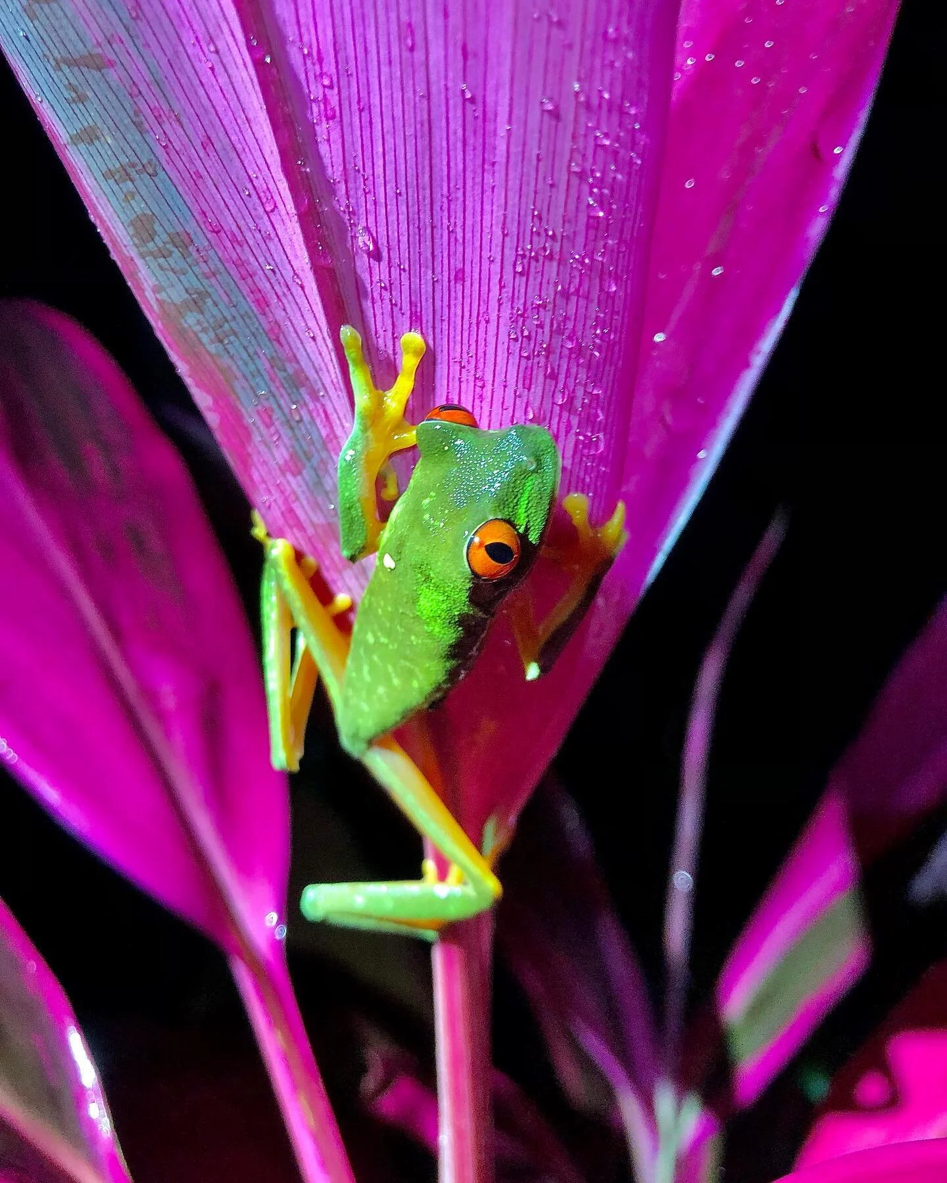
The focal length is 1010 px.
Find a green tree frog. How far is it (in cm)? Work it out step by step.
Position in the image: (419, 614)
Edge pixels: (367, 927), (424, 344)
Size in the image = √((424 − 367)² + (927 − 344)²) = 586 px
Physical size ≈ 8.0 cm
Depth = focal length × physical size / size in the image = 1010 × 8.0 / 586 = 13.8 cm
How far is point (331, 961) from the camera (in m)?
0.159
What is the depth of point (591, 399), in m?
0.107
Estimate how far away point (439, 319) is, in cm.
10.5
